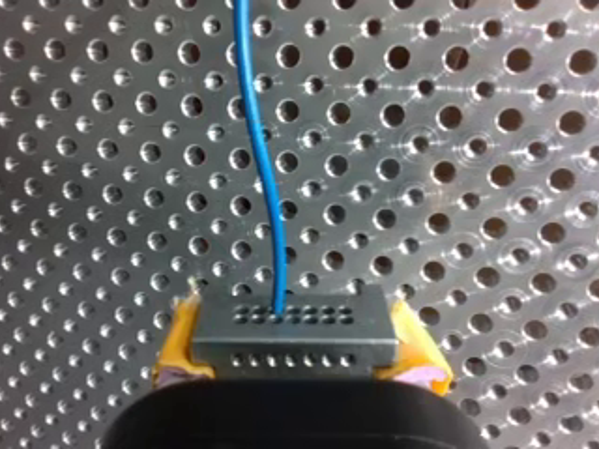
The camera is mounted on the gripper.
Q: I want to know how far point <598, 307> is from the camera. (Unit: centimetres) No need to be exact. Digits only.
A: 22
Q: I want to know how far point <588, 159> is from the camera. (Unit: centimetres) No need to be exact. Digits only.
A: 20
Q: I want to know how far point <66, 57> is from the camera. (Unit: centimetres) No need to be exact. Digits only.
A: 23
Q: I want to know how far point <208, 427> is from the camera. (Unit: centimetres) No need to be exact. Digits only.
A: 8
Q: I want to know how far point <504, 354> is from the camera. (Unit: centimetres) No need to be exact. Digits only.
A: 23
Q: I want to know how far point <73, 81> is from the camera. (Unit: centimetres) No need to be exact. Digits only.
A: 24
